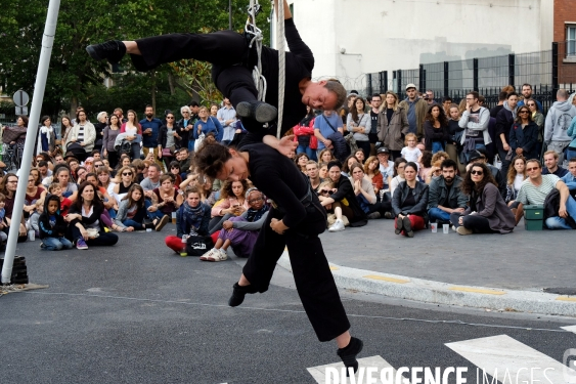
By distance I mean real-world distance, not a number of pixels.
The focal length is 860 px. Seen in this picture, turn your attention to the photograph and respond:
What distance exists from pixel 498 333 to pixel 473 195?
18.9 ft

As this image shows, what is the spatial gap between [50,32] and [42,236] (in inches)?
191

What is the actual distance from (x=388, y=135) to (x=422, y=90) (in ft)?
19.3

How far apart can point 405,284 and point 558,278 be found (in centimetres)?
160

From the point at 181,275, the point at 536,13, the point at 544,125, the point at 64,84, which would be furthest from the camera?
the point at 64,84

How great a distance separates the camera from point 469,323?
736cm

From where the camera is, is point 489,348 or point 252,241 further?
point 252,241

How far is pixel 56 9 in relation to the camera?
8049 millimetres

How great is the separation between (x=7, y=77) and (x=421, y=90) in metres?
29.3

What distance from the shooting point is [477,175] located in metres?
12.3

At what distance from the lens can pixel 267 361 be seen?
617 centimetres

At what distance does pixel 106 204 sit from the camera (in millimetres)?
14503

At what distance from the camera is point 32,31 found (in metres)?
44.1

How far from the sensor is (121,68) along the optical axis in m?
46.1

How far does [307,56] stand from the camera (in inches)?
235

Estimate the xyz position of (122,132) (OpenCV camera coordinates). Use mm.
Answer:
(-3558, -1274, 18409)

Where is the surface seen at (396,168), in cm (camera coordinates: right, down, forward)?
(188, -41, 1486)

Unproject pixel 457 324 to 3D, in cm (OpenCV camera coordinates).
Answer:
(145, 112, 732)

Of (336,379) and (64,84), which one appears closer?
(336,379)

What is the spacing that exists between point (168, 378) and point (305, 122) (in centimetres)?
1250

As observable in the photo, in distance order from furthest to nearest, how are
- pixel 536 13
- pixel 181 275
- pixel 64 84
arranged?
pixel 64 84
pixel 536 13
pixel 181 275

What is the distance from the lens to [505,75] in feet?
63.5

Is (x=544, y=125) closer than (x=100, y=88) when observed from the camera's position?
Yes
